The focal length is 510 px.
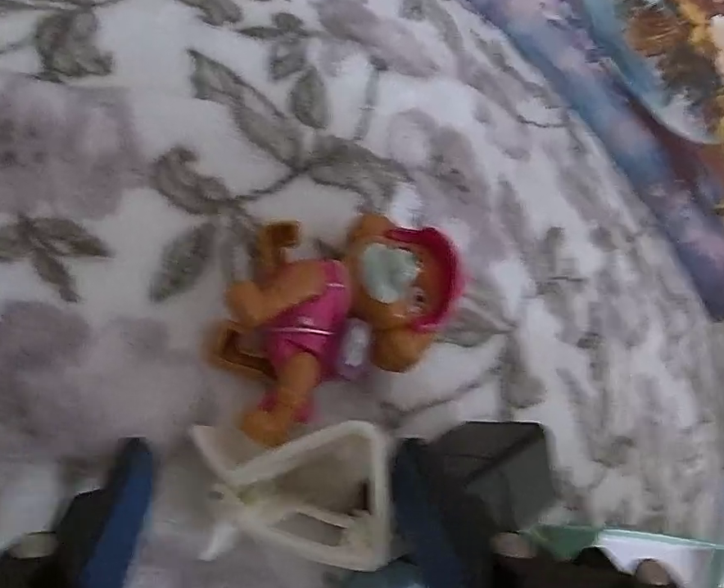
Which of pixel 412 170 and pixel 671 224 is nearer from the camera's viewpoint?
pixel 412 170

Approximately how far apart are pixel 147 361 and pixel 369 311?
0.207 ft

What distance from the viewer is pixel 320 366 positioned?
133 millimetres

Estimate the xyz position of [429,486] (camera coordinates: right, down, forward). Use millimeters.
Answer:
(16, 41, 103)

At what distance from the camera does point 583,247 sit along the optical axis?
275 mm

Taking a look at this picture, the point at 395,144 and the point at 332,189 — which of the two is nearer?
the point at 332,189

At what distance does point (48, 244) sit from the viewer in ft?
0.380

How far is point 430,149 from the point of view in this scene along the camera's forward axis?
213mm

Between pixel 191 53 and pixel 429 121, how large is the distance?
109 mm

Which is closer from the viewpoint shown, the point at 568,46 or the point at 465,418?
the point at 465,418

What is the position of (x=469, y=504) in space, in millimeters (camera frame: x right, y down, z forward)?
(24, 43, 98)

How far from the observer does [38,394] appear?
105mm

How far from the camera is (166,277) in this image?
5.26 inches

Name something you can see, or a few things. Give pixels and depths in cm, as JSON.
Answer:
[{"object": "white clip", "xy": [312, 487], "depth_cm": 11.8}, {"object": "toy dog", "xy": [337, 306], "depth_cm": 13.6}]

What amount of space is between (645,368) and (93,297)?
1.055 ft

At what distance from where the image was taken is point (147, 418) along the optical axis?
121 millimetres

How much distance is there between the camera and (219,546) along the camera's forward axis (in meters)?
0.116

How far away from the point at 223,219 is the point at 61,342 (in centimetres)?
6.1
